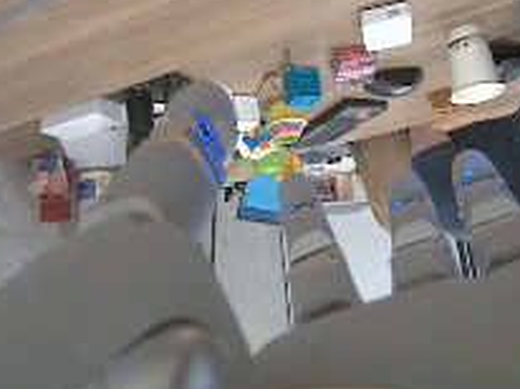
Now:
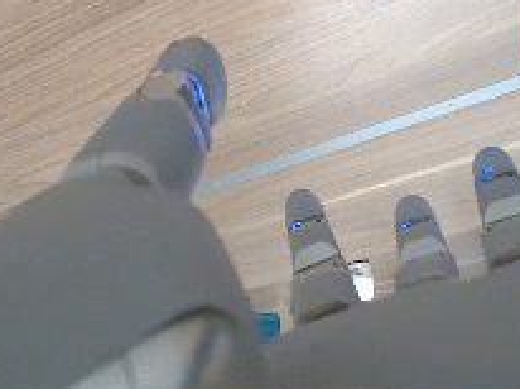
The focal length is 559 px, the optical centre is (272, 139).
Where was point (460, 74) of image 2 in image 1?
out of view
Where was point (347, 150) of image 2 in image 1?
out of view
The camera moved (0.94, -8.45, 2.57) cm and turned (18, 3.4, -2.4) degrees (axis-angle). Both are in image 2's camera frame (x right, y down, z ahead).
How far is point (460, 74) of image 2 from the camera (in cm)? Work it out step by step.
In image 1: out of view, so can't triangulate
Depth by eye: about 47.6 cm
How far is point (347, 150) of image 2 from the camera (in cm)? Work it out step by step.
In image 1: out of view, so can't triangulate
Depth by eye: about 54.9 cm
